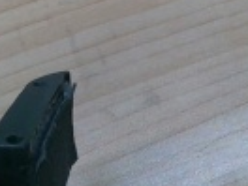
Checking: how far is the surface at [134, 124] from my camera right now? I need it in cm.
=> 14.2cm.
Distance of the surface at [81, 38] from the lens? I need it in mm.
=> 160mm.
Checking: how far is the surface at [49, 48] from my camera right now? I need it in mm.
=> 159mm.
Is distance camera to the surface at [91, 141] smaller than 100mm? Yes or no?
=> No.
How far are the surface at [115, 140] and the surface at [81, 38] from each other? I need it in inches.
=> 1.8in.
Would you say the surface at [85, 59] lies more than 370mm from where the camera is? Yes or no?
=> No.
